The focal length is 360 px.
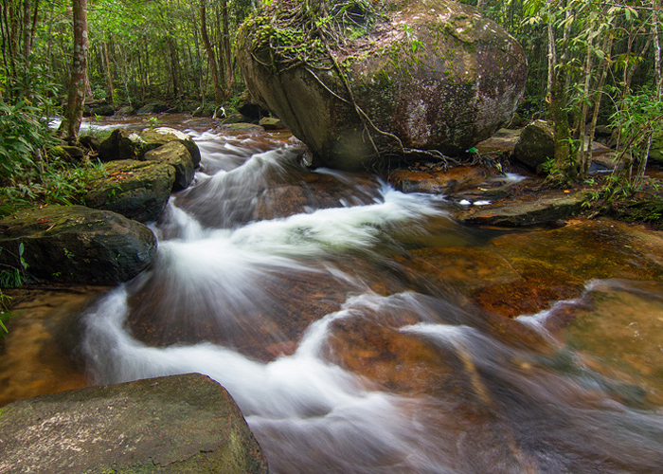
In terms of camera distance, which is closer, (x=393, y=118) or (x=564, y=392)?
(x=564, y=392)

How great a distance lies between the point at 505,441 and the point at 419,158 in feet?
18.2

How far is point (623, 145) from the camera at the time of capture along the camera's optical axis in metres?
4.82

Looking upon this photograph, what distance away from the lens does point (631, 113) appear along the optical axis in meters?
4.54

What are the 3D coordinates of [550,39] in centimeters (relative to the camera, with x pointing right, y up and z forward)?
(596, 537, 967)

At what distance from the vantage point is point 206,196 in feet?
20.4

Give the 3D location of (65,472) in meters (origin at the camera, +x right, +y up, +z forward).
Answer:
(-1.04, -0.92, 1.39)

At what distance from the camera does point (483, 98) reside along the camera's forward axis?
6.23 meters

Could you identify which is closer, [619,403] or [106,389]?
[106,389]

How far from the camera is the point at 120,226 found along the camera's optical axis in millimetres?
3828

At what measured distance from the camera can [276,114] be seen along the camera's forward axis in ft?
24.1

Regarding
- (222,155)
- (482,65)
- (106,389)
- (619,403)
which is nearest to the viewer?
(106,389)

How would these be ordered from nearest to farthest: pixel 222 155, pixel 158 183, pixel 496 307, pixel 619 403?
pixel 619 403 → pixel 496 307 → pixel 158 183 → pixel 222 155

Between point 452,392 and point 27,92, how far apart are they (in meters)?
5.40

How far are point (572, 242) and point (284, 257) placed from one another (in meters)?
3.47

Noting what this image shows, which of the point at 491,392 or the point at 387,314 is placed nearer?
the point at 491,392

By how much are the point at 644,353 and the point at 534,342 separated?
2.30ft

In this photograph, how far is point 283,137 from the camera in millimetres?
10477

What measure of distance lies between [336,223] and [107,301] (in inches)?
125

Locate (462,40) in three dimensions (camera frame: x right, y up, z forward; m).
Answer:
(2.23, 3.34, 6.05)

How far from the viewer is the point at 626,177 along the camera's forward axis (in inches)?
187

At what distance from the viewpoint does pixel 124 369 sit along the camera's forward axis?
273cm

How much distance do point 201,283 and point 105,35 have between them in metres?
21.0
